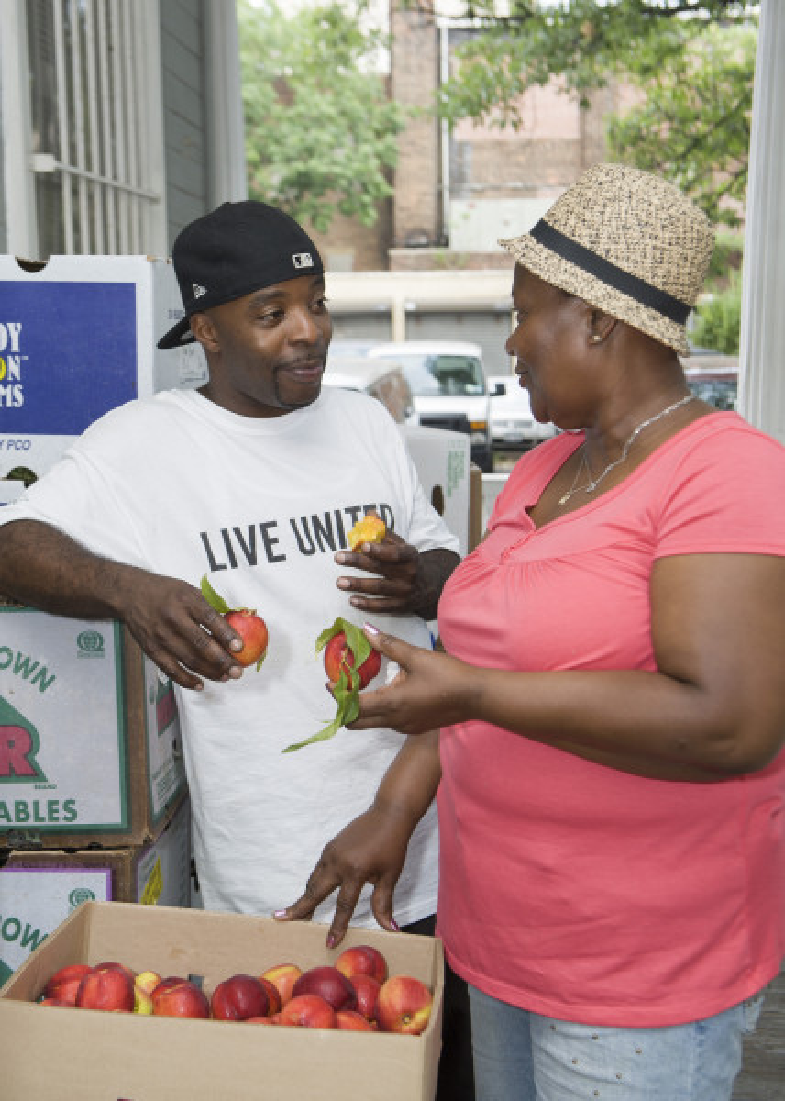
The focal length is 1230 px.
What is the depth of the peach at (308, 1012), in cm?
157.6
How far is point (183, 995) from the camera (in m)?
1.631
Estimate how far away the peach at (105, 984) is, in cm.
160.0
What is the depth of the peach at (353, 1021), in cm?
158.7
